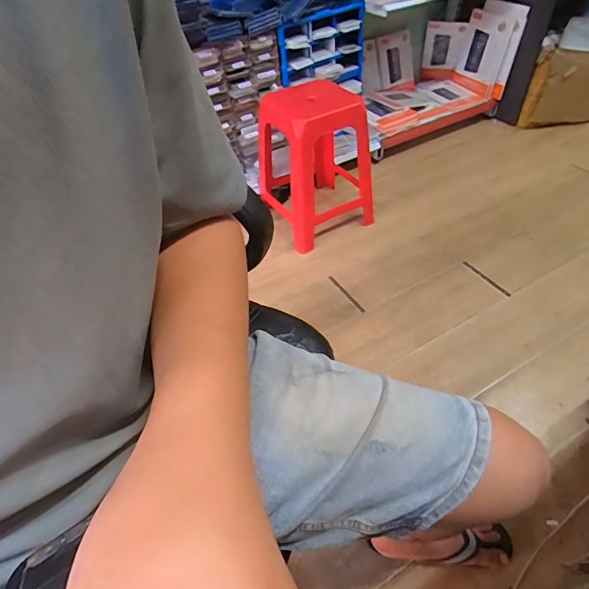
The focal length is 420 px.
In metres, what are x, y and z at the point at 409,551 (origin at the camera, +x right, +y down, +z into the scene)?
(0.206, 0.460, 0.744)

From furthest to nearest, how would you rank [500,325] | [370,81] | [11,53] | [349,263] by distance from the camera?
[370,81] → [349,263] → [500,325] → [11,53]

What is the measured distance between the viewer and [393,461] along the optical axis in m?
0.386

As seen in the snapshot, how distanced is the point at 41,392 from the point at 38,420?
16mm

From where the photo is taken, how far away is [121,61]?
0.201 metres

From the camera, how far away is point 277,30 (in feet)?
4.484

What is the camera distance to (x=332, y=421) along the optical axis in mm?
386

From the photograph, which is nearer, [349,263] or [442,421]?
[442,421]

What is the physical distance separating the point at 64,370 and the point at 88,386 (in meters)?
0.018

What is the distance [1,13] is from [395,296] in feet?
3.925

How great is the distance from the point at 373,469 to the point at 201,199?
11.13 inches

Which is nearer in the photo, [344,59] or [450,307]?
[450,307]

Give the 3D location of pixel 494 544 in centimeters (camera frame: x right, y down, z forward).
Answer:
(37.0, 46.3, 77.1)

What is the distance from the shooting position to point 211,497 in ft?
0.493

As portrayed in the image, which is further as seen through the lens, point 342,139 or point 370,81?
point 370,81

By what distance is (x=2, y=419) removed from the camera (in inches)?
8.45

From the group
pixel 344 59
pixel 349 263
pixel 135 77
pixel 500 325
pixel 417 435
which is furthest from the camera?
pixel 344 59

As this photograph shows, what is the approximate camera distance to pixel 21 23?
6.65 inches

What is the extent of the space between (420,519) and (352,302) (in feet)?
2.881

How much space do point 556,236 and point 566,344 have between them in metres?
0.487

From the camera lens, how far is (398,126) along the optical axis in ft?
5.581

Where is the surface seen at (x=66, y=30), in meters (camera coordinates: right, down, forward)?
(-0.098, -0.114, 0.179)

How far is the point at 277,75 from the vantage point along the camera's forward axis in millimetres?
1471
